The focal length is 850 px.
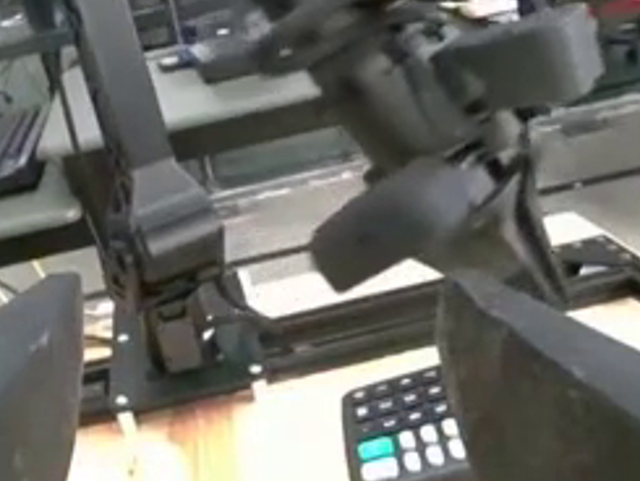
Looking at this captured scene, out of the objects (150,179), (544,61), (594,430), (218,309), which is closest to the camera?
(594,430)

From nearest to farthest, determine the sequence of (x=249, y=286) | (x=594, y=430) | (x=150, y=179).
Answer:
(x=594, y=430) → (x=150, y=179) → (x=249, y=286)

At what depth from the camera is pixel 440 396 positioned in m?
0.61

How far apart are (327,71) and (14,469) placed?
1.077 ft

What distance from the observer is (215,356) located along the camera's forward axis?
70.3 cm

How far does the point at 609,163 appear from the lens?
3533 millimetres

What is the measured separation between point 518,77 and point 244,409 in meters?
0.39

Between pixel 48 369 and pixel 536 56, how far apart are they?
328 mm

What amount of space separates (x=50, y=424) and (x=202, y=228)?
551 millimetres

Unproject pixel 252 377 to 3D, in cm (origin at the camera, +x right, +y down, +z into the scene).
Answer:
(-5.6, 10.8, 68.3)

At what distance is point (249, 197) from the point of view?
3.78 meters

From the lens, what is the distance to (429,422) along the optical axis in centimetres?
59.0

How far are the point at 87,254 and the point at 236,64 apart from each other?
0.35 m

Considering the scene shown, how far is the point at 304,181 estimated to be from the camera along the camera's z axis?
12.473 ft

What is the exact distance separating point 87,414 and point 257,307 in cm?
20.7

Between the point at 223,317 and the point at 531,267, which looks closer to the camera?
the point at 531,267

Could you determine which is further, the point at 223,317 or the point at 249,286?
the point at 249,286

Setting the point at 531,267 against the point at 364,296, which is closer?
the point at 531,267

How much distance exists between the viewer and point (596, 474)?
7.8cm

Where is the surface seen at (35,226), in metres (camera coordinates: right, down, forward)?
(-0.352, -0.016, 1.007)

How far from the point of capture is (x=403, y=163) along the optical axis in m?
0.38

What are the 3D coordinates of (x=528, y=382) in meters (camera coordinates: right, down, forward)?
(0.020, 0.014, 0.087)

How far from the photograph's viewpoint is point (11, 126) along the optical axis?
1.34 metres
